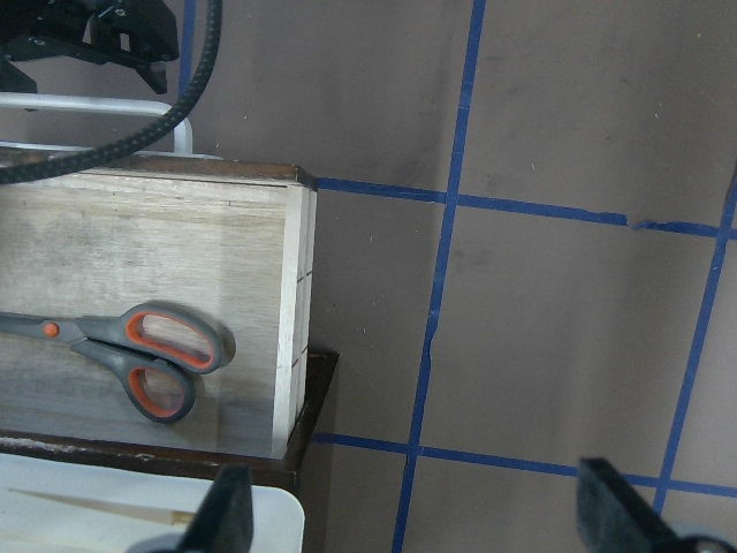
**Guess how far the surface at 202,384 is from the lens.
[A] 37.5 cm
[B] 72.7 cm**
A

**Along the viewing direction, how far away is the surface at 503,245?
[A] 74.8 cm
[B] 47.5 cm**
B

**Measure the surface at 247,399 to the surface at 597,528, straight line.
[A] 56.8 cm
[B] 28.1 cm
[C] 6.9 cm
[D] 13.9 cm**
B

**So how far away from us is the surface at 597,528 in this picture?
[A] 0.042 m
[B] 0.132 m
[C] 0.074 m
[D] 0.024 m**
B

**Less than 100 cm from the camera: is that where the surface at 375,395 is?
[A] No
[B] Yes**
B

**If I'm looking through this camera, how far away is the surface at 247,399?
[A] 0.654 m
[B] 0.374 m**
B

